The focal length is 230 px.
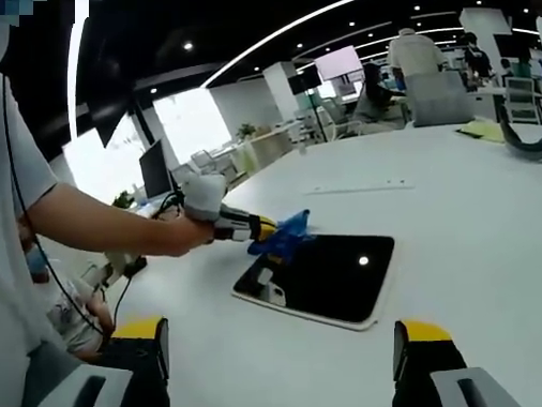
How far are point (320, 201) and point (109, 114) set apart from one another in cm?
101.0

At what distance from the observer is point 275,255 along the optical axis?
0.385m

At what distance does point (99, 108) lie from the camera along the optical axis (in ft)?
2.615

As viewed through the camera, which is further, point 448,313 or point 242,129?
point 242,129

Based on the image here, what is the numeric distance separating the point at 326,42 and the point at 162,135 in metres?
4.636

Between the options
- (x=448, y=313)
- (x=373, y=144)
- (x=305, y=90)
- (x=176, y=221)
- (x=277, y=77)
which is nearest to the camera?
(x=448, y=313)

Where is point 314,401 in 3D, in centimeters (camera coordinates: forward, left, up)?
(14.1, -3.9, -17.6)

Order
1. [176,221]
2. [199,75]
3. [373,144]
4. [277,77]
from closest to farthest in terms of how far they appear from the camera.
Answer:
[176,221] < [373,144] < [199,75] < [277,77]

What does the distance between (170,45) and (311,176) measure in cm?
377.4

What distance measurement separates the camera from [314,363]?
7.11 inches

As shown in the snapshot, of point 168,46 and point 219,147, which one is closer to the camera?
point 168,46

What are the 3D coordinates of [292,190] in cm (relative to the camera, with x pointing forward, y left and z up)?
(67.0, -6.5, 4.0)

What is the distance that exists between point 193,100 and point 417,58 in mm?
4896

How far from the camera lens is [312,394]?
14.8cm

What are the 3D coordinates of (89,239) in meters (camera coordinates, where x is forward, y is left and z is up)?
(0.243, 0.260, -0.045)

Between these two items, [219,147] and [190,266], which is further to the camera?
[219,147]

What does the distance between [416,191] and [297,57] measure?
20.800 ft

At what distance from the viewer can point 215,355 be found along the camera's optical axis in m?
0.231

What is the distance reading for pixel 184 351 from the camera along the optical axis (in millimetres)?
249

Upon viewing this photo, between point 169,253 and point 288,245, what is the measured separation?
0.204 meters

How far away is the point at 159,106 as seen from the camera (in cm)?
433.5

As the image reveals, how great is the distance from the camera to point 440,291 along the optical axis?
0.183 m

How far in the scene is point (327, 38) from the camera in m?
4.429
